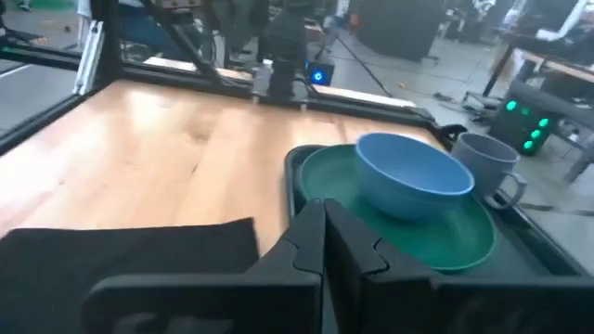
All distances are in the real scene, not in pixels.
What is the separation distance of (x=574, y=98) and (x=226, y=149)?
3707 millimetres

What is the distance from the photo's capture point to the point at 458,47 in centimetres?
404.9

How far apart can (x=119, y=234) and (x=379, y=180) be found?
0.933 feet

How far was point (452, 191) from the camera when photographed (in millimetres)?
383

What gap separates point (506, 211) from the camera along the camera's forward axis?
1.459ft

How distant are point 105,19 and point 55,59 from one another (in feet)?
0.472

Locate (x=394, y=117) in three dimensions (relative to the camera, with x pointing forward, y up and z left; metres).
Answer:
(0.733, 0.121, -0.237)

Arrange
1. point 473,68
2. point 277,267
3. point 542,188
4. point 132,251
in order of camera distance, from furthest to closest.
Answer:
point 473,68
point 542,188
point 132,251
point 277,267

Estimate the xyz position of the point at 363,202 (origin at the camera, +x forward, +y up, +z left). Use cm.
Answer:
(41.7, -5.1, -9.1)

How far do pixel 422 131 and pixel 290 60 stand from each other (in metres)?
0.361

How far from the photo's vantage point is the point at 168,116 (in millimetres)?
542

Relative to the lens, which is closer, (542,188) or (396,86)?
(542,188)

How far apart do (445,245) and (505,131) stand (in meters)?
3.403

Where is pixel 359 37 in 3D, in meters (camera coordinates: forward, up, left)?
(4.338, 1.879, -0.891)

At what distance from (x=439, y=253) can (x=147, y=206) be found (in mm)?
350

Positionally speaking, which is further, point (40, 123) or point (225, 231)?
point (40, 123)

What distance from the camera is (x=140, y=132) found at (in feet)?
1.562

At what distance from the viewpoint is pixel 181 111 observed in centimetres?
56.6

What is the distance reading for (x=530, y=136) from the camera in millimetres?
2843

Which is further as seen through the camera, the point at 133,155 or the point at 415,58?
the point at 415,58

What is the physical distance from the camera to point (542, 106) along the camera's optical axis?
9.249 feet

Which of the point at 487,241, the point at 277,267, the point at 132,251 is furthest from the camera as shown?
the point at 487,241

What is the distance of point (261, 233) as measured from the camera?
0.339m
